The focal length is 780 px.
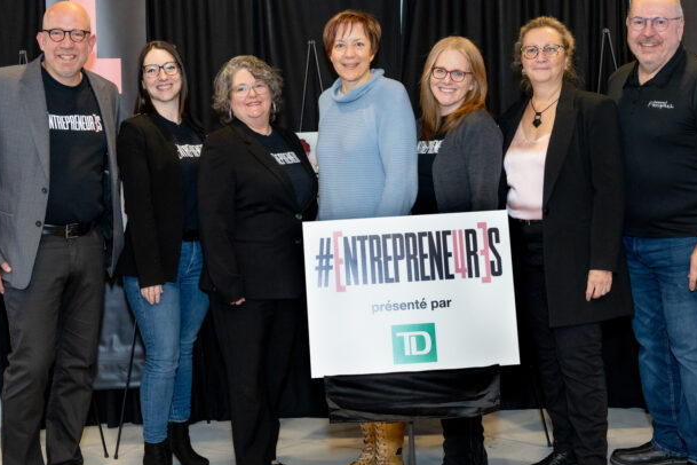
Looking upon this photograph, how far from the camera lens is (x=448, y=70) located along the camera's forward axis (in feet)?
9.49

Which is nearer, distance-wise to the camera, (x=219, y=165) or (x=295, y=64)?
(x=219, y=165)

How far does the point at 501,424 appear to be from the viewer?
394cm

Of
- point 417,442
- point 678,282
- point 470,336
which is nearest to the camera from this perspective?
point 470,336

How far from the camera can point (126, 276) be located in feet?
10.2

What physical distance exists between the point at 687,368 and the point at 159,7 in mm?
2984

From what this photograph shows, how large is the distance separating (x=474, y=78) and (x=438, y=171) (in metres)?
0.39

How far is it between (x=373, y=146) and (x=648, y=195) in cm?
110

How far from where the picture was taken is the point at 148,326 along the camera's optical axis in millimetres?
3099

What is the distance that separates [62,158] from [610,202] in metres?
2.04

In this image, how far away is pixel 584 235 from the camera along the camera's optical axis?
2796mm

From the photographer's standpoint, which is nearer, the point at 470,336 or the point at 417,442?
the point at 470,336

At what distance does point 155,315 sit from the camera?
10.1ft

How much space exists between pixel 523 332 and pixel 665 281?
59cm

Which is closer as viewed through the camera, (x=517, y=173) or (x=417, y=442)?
(x=517, y=173)

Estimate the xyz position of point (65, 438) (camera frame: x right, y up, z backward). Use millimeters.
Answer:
(-1127, -819, -3104)

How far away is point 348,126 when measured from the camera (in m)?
2.84

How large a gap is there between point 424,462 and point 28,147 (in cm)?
209

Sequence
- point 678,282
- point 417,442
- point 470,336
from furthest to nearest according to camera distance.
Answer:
point 417,442
point 678,282
point 470,336

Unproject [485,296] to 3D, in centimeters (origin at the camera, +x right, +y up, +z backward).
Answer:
(45, -21, -256)

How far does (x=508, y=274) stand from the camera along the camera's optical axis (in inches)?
101

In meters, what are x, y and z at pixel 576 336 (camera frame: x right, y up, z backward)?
(0.83, -0.38, -2.84)

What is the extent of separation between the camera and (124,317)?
13.3ft
